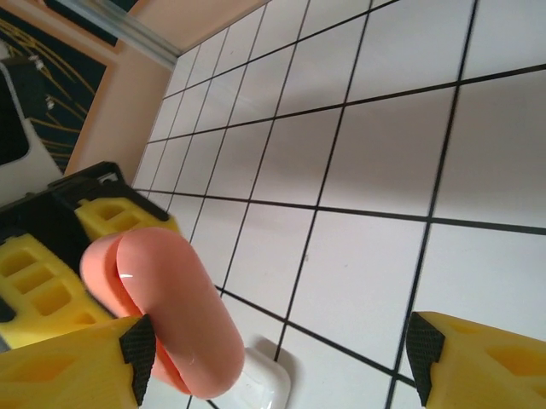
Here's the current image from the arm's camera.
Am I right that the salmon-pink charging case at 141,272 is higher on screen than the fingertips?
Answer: yes
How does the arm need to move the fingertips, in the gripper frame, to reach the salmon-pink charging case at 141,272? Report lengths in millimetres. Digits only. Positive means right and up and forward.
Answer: -36, +19, +2
